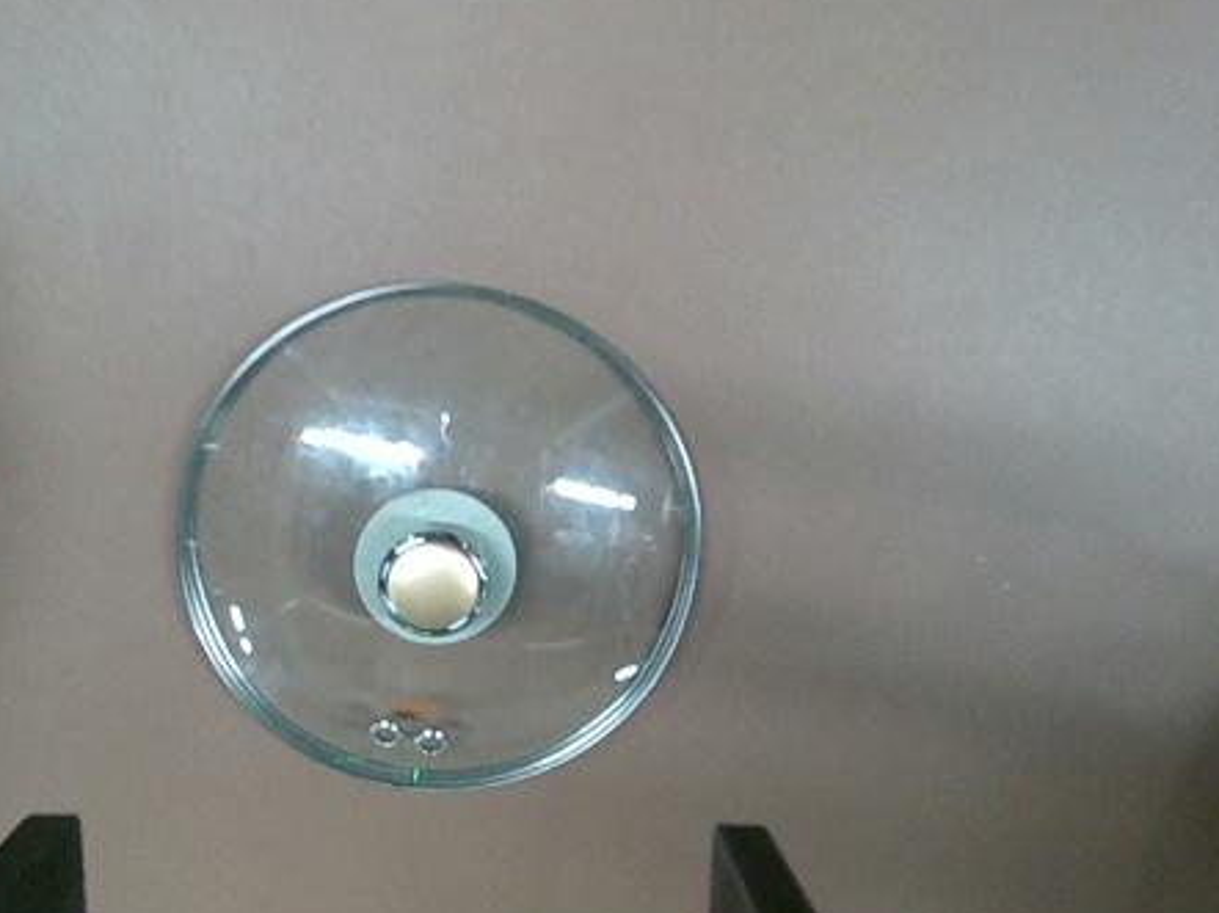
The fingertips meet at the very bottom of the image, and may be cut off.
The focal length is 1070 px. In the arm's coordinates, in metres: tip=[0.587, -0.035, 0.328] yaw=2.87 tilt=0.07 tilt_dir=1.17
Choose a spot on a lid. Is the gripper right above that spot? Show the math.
Lid: at (439, 536)
Spot straight below the gripper: (448, 515)
Error right in the image ≈ -0.003 m
Error up in the image ≈ -0.006 m
Image right, in the arm's axes = (cos(yaw), sin(yaw)) = (cos(2.87), sin(2.87)) = (-0.963, 0.268)
Image up, in the arm's axes = (-sin(yaw), cos(yaw)) = (-0.268, -0.963)
Move = error right × image right + error up × image up = -0.003 × (-0.963, 0.268) + (-0.006) × (-0.268, -0.963) = (0.004, 0.005) m
Target = tip + move = (0.587, -0.035) + (0.004, 0.005) = (0.591, -0.030) m
Distance to move = √(0.004² + 0.005²) = 0.006 m
Lined up (within 0.02 m)? 0.006 < 0.02, so yes
